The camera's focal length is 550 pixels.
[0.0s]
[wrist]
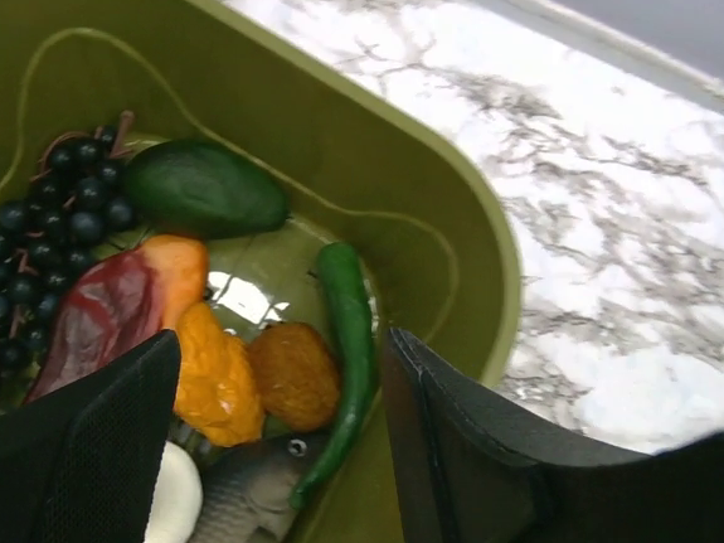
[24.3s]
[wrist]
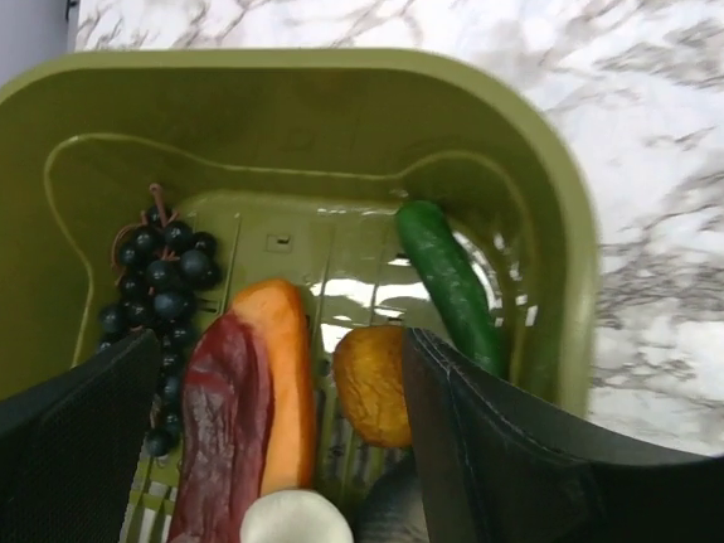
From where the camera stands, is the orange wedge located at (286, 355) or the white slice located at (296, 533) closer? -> The white slice
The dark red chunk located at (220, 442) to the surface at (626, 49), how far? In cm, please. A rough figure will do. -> 34 centimetres
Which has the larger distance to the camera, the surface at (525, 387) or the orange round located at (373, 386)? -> The orange round located at (373, 386)
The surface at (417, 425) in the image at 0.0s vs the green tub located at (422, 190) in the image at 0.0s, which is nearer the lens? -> The surface at (417, 425) in the image at 0.0s
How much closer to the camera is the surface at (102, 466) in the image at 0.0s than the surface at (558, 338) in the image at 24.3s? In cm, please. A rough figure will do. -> 9 centimetres
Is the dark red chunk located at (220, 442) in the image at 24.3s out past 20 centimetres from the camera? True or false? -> True
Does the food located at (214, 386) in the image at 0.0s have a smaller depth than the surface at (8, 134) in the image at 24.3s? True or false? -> False
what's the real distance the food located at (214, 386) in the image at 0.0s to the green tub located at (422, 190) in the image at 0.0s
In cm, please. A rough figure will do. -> 16 centimetres
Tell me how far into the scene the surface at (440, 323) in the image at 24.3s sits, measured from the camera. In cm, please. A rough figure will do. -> 32 centimetres
